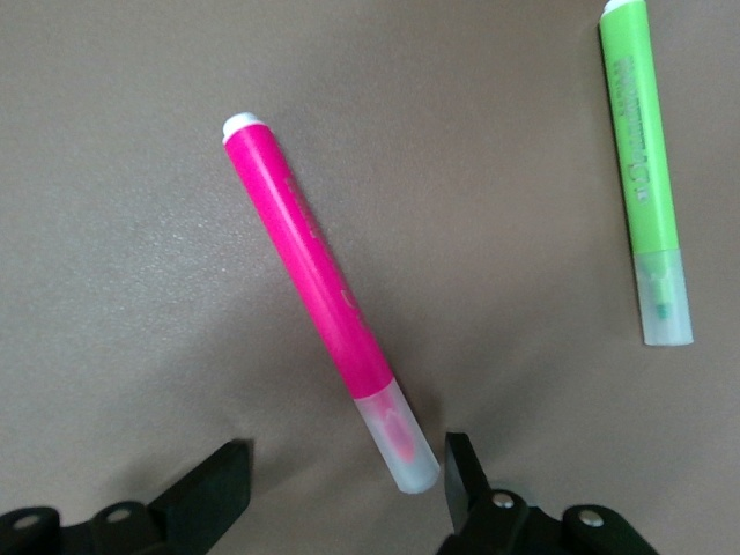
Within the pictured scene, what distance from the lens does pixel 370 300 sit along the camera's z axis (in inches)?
5.66

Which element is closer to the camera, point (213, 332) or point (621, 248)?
point (213, 332)

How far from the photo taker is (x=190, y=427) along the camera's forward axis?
13.2cm

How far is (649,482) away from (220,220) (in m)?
0.172

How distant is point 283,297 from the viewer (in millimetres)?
139

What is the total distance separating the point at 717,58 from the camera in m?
0.172

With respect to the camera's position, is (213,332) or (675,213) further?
(675,213)

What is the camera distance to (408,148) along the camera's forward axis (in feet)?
0.485

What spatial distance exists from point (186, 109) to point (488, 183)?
99 mm

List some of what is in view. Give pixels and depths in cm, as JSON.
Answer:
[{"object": "marker", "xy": [313, 290], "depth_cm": 13.5}]

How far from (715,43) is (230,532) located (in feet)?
0.805

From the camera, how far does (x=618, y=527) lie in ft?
0.324

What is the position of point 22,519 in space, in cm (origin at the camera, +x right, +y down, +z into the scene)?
(-8.1, 5.5, 10.3)

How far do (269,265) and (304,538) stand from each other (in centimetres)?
8.5

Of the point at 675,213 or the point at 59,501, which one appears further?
the point at 675,213

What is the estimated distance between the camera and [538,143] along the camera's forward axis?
6.15 inches

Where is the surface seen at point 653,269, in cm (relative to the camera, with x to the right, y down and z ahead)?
(9.8, -0.4, 15.5)

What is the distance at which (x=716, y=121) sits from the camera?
6.73 inches
